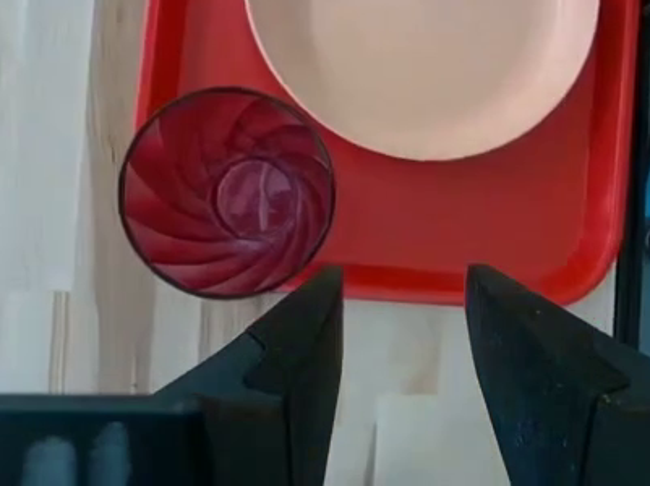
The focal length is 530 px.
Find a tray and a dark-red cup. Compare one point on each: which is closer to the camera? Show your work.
Tray: pixel (513, 209), depth ≈ 40.6 cm
Dark-red cup: pixel (227, 175), depth ≈ 24.0 cm
Compare the depths: 24.0 < 40.6
Closer: dark-red cup
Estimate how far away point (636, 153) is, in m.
0.422
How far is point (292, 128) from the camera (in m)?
0.237
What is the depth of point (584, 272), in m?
0.396
